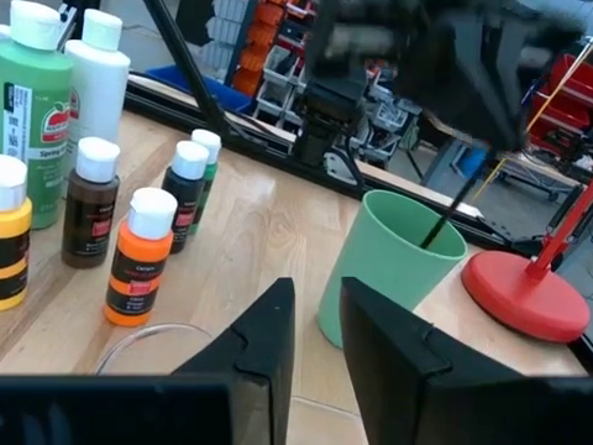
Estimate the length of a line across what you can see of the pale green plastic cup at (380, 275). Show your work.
True span: about 7.1 cm
Opposite edges: (337, 257), (426, 295)
Span in the image = sqrt((426 - 337)^2 + (295 - 257)^2) = 97 px
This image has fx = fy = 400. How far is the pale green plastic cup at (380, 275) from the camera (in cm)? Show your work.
Distance from the camera = focal length * true span / span in the image = 400 * 7.1 / 97 = 29.3 cm
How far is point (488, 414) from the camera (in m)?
0.043
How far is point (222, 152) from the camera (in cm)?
57.5
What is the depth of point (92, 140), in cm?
27.1
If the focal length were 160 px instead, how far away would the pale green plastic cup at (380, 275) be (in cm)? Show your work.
Distance from the camera = focal length * true span / span in the image = 160 * 7.1 / 97 = 11.7 cm
